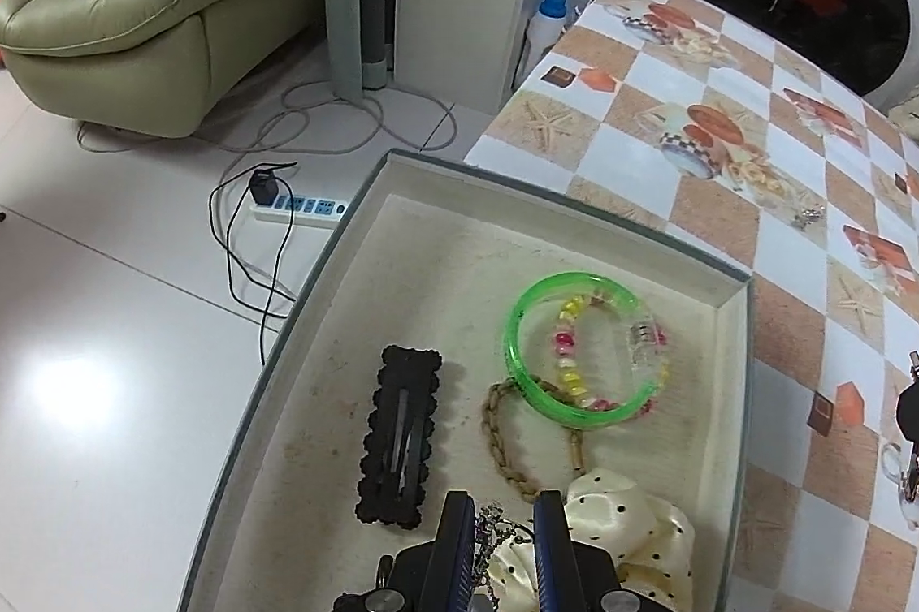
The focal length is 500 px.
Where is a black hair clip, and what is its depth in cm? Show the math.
Position in the image: (400, 444)
Opposite edges: (368, 432), (430, 441)
Size in the image = √((430 − 368)² + (441 − 432)²) = 63 px
Physical size ≈ 2.7 cm
Depth = focal length × physical size / size in the image = 500 × 2.7 / 63 = 21.4 cm
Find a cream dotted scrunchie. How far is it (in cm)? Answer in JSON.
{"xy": [629, 547], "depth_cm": 16.2}
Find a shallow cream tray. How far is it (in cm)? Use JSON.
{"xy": [735, 341], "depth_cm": 24.9}
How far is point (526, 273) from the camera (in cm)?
26.2
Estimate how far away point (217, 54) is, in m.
0.633
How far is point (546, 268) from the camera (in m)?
0.266
